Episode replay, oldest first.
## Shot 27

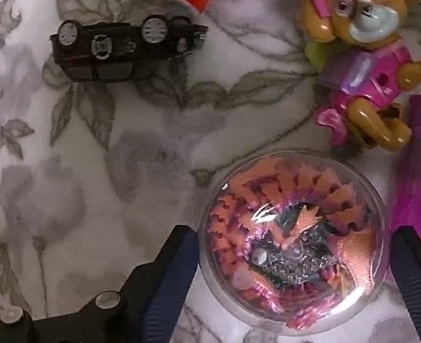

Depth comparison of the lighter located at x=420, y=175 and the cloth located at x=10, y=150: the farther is the cloth.
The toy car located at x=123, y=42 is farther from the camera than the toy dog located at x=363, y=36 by 0.031 meters.
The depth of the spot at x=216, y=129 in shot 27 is 0.153 meters.
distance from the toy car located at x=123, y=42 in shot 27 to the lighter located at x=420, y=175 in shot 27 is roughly 0.134 meters
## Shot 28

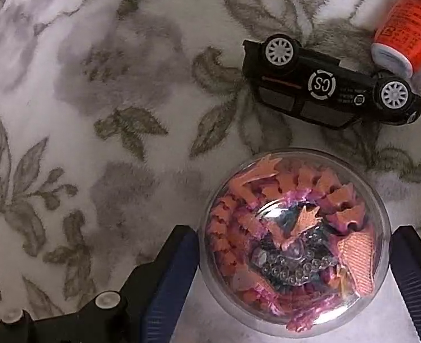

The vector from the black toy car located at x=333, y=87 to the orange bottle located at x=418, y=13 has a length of 0.053 meters.
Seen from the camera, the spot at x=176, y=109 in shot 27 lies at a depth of 0.157 meters.
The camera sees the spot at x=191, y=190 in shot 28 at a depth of 0.138 meters.
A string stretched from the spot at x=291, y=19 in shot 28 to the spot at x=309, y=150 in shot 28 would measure 0.058 meters.
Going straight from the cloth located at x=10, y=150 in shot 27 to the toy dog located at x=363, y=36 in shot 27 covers 0.190 meters.
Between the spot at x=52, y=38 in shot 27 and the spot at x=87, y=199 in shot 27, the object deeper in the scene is the spot at x=87, y=199 in shot 27.
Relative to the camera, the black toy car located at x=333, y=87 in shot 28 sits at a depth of 0.107 meters.
